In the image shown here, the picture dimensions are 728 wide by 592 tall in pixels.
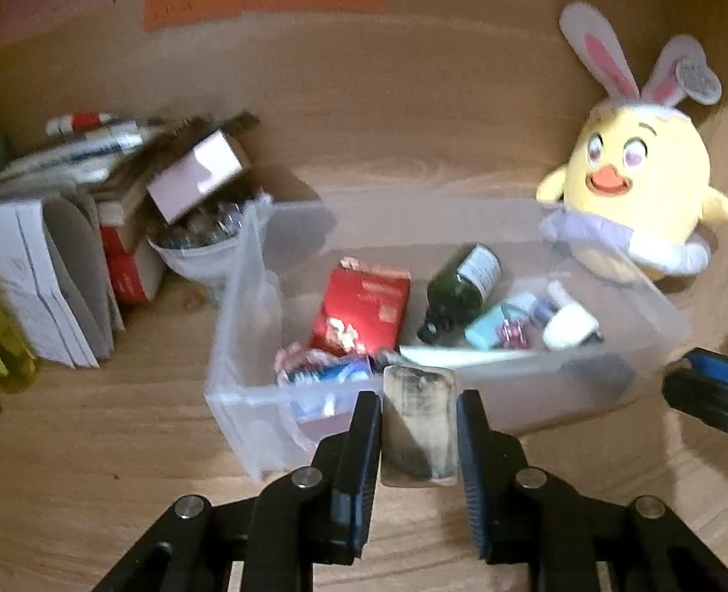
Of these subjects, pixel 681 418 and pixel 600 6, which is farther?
pixel 600 6

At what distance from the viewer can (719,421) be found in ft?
0.316

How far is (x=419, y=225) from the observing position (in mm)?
291

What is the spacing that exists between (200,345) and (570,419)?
0.258 metres

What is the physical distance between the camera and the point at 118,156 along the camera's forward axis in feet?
0.673

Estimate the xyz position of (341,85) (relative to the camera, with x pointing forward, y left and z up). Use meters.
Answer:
(0.311, 0.025, 0.184)

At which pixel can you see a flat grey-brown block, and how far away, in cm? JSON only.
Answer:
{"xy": [421, 428], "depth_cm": 11.8}

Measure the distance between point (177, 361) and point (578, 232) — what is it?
1.076ft

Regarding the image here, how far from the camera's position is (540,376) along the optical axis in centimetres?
17.2

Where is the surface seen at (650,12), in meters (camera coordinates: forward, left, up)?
(0.260, -0.298, 0.322)

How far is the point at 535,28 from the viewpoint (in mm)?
287

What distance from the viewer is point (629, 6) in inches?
10.22

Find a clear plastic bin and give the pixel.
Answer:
(242,396)

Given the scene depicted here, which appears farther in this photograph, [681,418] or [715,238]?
[715,238]

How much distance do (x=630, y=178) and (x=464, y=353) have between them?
0.210m

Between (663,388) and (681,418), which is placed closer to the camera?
(663,388)

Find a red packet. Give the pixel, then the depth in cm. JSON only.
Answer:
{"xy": [367, 307], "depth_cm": 26.3}

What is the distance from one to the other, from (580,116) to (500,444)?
401mm

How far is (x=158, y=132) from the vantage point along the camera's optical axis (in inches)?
9.52

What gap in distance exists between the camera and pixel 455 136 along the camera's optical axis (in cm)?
35.5
